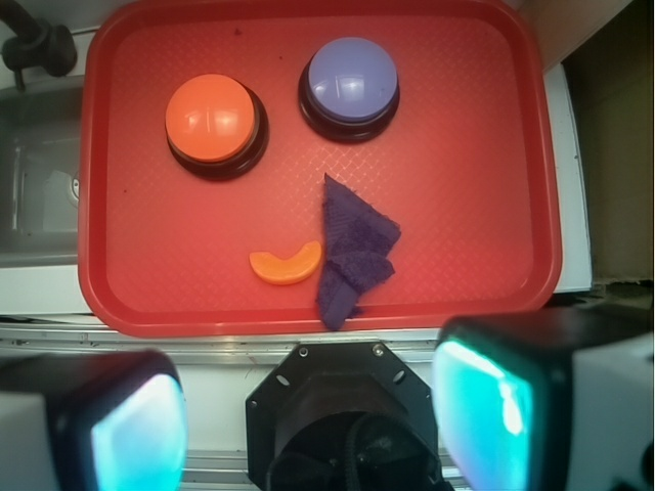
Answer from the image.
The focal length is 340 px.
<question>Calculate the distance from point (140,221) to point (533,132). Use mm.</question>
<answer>354 millimetres</answer>
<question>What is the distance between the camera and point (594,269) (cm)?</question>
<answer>30.0 centimetres</answer>
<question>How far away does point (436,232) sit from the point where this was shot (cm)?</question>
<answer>28.9 centimetres</answer>
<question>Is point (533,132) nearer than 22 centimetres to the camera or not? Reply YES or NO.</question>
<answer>NO</answer>
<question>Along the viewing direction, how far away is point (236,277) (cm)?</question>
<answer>28.2 centimetres</answer>
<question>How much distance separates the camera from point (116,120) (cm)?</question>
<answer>28.7 centimetres</answer>
